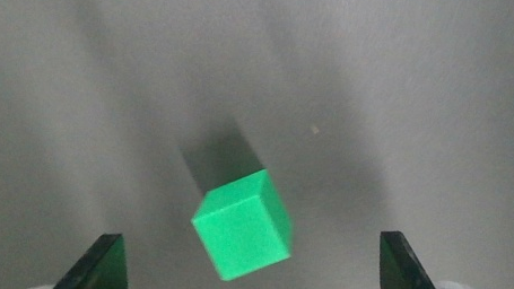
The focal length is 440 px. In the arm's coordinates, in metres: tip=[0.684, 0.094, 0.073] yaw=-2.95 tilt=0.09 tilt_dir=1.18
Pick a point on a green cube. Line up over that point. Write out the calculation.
Green cube: pixel (241, 221)
Where the gripper would land: (263, 213)
Offset right in the picture ≈ -0.011 m
Offset up in the picture ≈ -0.004 m
Picture right, in the arm's axes = (cos(yaw), sin(yaw)) = (cos(-2.95), sin(-2.95)) = (-0.982, -0.190)
Picture up, in the arm's axes = (-sin(yaw), cos(yaw)) = (0.190, -0.982)
Move = offset right * picture right + offset up * picture up = -0.011 * (-0.982, -0.190) + (-0.004) * (0.190, -0.982) = (0.010, 0.006) m
New position = tip + move = (0.684, 0.094) + (0.010, 0.006) = (0.694, 0.100) m
Length of the move = sqrt(0.010^2 + 0.006^2) = 0.012 m
Lined up already (within 0.02 m)? 0.012 < 0.02, so yes
